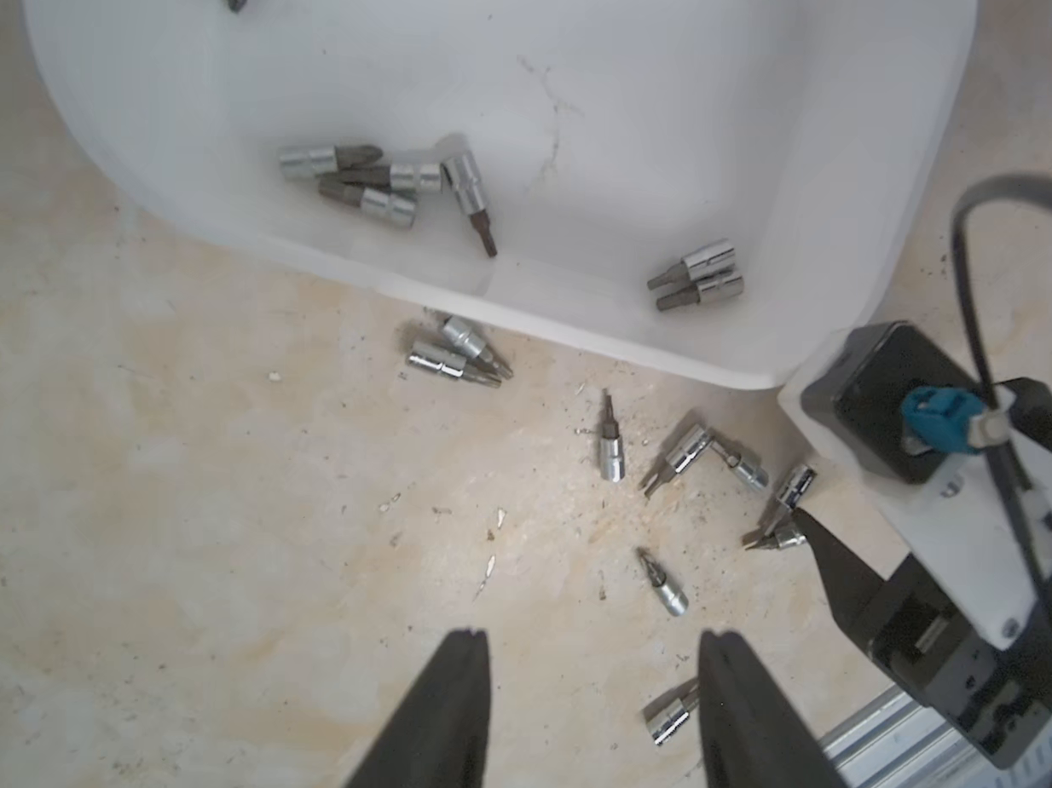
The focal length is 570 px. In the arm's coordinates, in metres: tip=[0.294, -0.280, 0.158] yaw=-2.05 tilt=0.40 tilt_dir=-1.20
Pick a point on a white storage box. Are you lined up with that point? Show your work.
White storage box: at (890, 48)
Spot straight below the gripper: (475, 385)
Gap right in the picture: about 0.141 m
Gap up in the picture: about 0.116 m
Picture right, in the arm's axes = (cos(yaw), sin(yaw)) = (cos(-2.05), sin(-2.05)) = (-0.461, -0.887)
Picture up, in the arm's axes = (-sin(yaw), cos(yaw)) = (0.887, -0.461)
Move = gap right * picture right + gap up * picture up = 0.141 * (-0.461, -0.887) + 0.116 * (0.887, -0.461) = (0.038, -0.179) m
Target = tip + move = (0.294, -0.280) + (0.038, -0.179) = (0.332, -0.459) m
Length of the move = sqrt(0.038^2 + (-0.179)^2) = 0.183 m
Lined up (within 0.02 m)? 0.183 >= 0.02, so no
